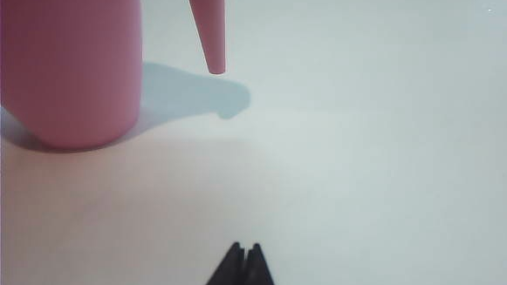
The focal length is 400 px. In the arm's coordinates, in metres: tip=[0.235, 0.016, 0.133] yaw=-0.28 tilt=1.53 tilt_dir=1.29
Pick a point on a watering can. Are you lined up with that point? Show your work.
Watering can: pixel (71, 29)
Going straight down, the gripper lands: below the picture
Gap right in the picture ≈ -0.126 m
Gap up in the picture ≈ 0.169 m
Picture right, in the arm's axes = (cos(yaw), sin(yaw)) = (cos(-0.28), sin(-0.28)) = (0.961, -0.276)
Picture up, in the arm's axes = (-sin(yaw), cos(yaw)) = (0.276, 0.961)
Move = gap right · picture right + gap up · picture up = -0.126 · (0.961, -0.276) + 0.169 · (0.276, 0.961) = (-0.074, 0.197) m
Target = tip + move = (0.235, 0.016) + (-0.074, 0.197) = (0.161, 0.213) m
Distance to move = √((-0.074)² + 0.197²) = 0.210 m
Lined up (within 0.02 m)? 0.210 ≥ 0.02, so no
